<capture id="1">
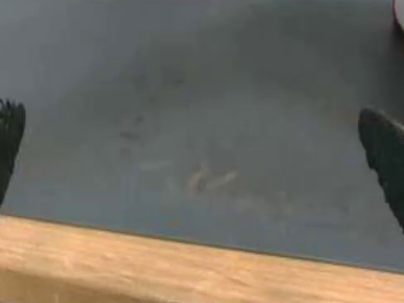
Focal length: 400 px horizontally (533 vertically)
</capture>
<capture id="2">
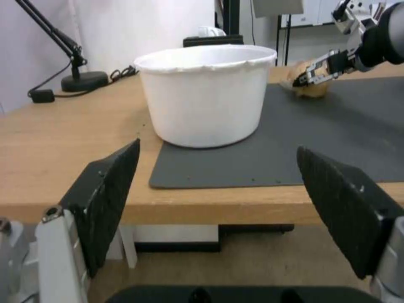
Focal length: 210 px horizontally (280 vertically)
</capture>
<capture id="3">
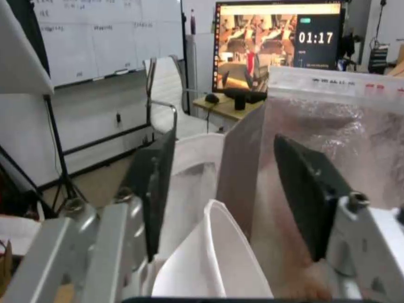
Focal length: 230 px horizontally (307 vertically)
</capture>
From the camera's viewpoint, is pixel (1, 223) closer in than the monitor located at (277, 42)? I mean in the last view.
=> nope
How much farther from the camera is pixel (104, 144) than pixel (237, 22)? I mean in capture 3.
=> Pixel (104, 144) sits 1516mm further back.
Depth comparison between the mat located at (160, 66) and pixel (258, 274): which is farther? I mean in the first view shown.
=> The farther one is the mat located at (160, 66).
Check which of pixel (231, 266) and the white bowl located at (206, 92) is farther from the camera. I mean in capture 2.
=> I'd go with pixel (231, 266).
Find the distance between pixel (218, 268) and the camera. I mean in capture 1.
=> Approximately 214mm.
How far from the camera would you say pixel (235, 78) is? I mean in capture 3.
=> I'd estimate 1272mm.
